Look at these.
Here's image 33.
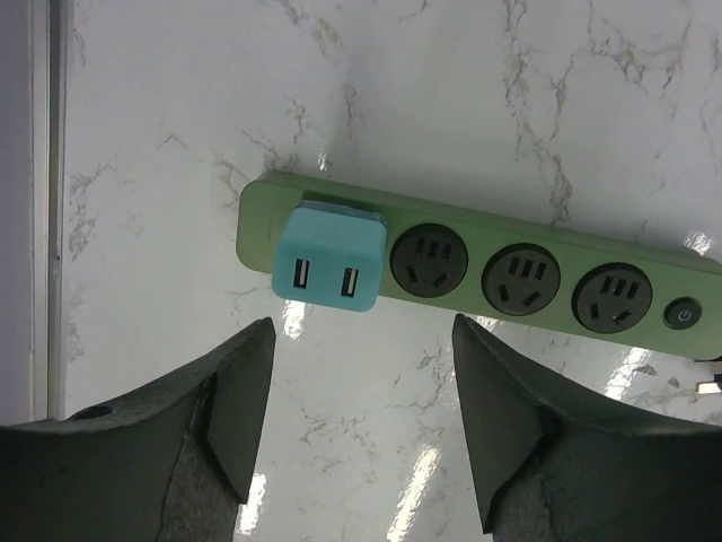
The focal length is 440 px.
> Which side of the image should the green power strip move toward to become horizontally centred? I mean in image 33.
Left
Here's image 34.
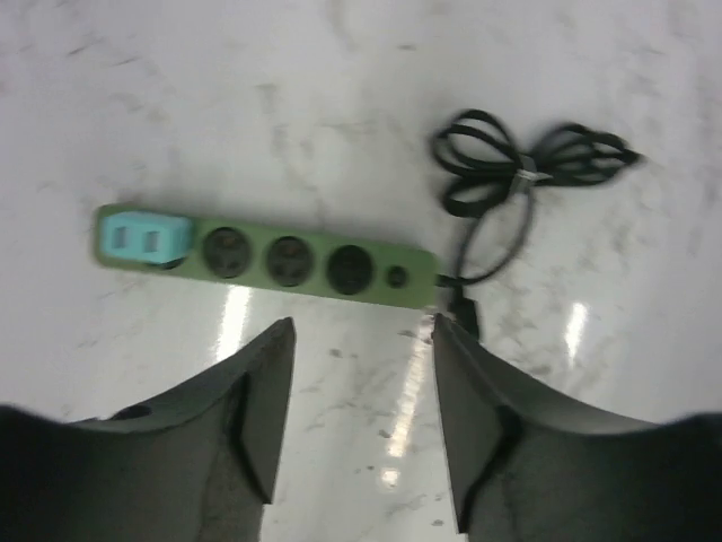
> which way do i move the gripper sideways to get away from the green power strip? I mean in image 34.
Right
